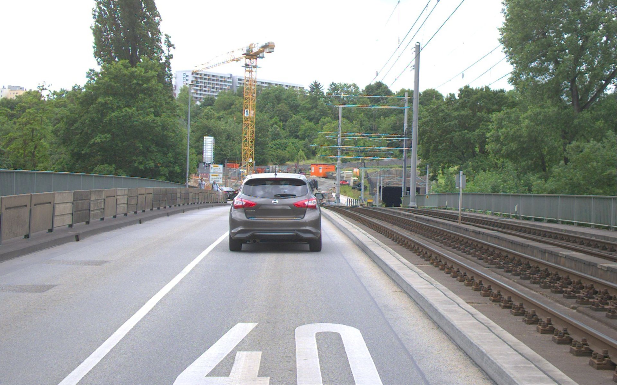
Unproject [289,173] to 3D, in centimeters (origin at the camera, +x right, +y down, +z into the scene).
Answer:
(-34, -29, 2142)

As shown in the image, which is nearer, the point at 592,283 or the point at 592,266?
the point at 592,283

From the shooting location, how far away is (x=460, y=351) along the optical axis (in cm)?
934

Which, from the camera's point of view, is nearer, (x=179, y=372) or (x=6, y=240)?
(x=179, y=372)

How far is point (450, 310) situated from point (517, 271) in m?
7.14

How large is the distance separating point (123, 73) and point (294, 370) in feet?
239

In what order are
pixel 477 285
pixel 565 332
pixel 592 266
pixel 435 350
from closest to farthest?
pixel 435 350, pixel 565 332, pixel 477 285, pixel 592 266

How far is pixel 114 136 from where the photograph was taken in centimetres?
7681

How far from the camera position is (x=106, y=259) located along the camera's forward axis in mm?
18899

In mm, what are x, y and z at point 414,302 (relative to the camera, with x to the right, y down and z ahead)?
(1266, 1323, 12865)

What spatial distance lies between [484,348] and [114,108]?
234ft

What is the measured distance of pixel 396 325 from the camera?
35.5ft

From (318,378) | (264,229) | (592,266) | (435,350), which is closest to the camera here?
(318,378)

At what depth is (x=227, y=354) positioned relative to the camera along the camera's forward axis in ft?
29.6

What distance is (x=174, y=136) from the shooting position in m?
79.7

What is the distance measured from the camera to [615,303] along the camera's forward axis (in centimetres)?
1337

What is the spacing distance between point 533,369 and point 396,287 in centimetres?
675

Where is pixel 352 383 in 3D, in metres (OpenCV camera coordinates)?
(0.33, 1.38, 7.82)

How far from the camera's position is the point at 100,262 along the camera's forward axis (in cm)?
1779

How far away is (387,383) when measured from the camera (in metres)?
7.85

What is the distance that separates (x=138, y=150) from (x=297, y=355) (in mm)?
70224

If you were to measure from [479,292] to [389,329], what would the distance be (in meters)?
4.28

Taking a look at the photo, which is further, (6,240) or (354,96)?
(354,96)
